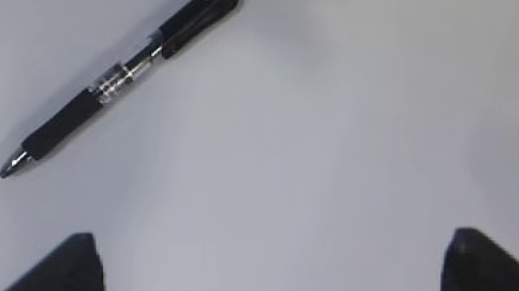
the pen at x=218, y=0 left/right of gripper = left
the pen at x=218, y=0 offset from the fingertips along pointing direction = 8.1 in
